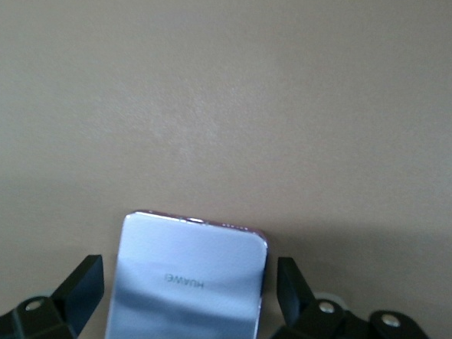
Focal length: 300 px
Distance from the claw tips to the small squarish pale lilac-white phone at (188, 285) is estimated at 0.013 m.
